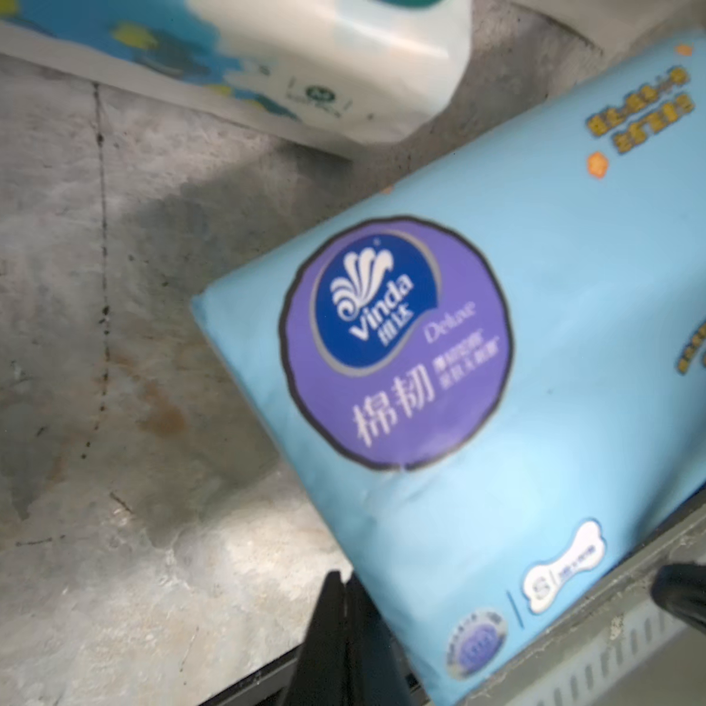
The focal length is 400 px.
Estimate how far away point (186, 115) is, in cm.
10.7
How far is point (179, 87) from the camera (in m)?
0.089
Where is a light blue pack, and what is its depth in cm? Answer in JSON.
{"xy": [508, 354], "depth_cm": 8.2}
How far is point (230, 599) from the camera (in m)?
0.138
